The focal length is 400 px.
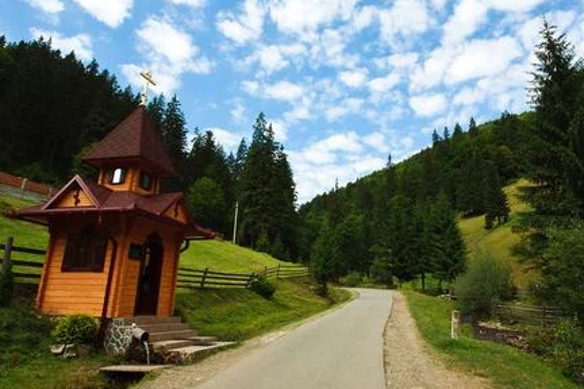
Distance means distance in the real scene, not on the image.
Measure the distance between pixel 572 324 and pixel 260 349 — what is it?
37.2 ft

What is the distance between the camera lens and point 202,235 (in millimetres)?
18004

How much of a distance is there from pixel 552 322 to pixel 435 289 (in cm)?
3013

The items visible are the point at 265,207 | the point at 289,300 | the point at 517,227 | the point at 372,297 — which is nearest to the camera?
the point at 517,227

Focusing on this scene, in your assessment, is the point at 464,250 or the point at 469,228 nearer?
the point at 464,250

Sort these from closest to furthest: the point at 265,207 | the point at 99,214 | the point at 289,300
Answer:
the point at 99,214 < the point at 289,300 < the point at 265,207

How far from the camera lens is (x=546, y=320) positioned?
22.3 m

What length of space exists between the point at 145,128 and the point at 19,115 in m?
48.8

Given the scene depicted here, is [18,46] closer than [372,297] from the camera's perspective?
No

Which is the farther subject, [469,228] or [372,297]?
[469,228]

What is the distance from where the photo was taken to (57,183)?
51517 millimetres

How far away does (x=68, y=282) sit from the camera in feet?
47.4

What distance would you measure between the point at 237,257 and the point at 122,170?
2598 centimetres

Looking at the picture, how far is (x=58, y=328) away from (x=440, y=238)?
144 feet

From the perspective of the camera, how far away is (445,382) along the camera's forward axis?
9.72 metres

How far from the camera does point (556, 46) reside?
21904 millimetres

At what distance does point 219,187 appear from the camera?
65.8 metres

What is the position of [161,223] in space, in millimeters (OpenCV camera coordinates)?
(-4910, 1060, 15684)

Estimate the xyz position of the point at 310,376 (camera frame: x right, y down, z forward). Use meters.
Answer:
(0.44, 4.11, 9.41)

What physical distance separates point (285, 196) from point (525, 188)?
4020cm

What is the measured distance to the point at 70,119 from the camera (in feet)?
194

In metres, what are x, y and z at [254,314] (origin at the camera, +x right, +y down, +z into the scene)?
(-1.96, 6.44, 22.45)

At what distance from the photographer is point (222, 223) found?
6644cm
